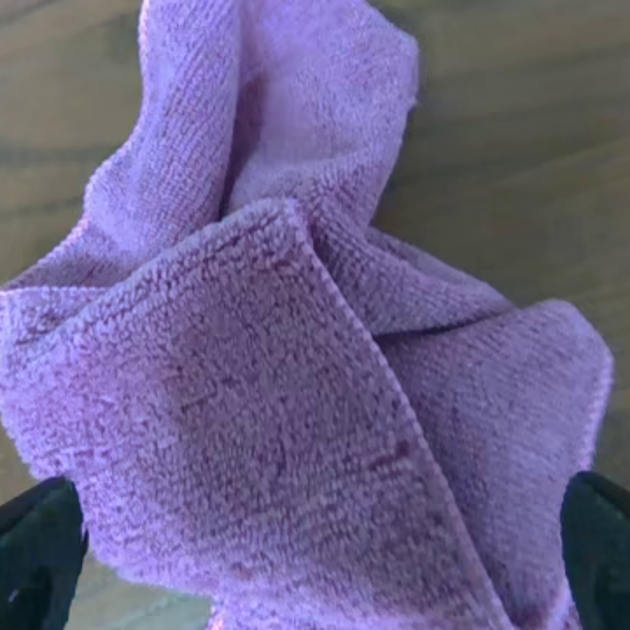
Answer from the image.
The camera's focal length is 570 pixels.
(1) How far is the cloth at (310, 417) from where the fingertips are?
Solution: 1.8 centimetres, roughly.
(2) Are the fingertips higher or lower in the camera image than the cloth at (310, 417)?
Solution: The fingertips are lower in the camera image.
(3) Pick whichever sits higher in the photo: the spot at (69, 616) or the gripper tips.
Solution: In the photo, the gripper tips appear higher than the spot at (69, 616).
